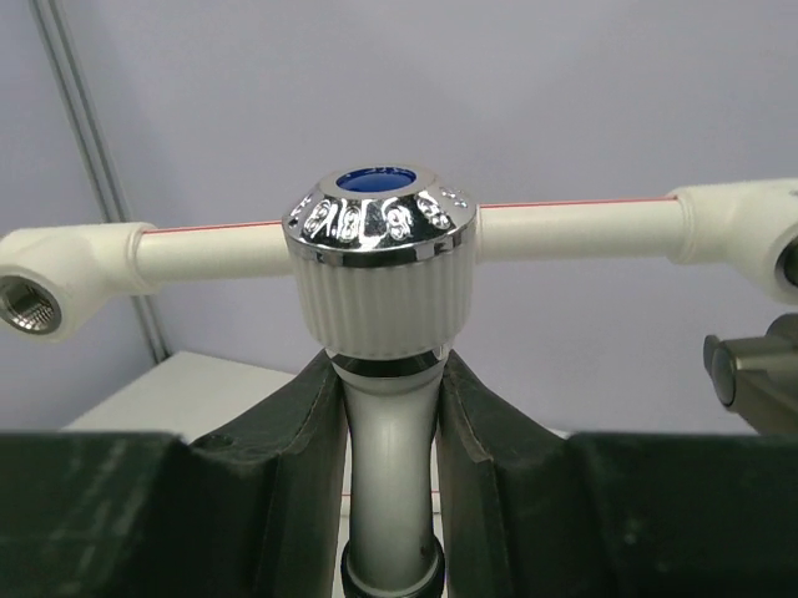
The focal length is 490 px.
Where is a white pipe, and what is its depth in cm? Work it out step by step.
Pixel: (621, 227)
Opposite edges: (579, 202), (581, 257)
Size in the image = sqrt((581 - 579)^2 + (257 - 202)^2) = 55 px
True size ≈ 2.3 cm
Distance from the camera = focal length * true size / size in the image = 490 * 2.3 / 55 = 20.5 cm
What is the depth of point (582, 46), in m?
0.446
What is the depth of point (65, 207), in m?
0.745
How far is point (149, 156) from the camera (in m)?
0.731
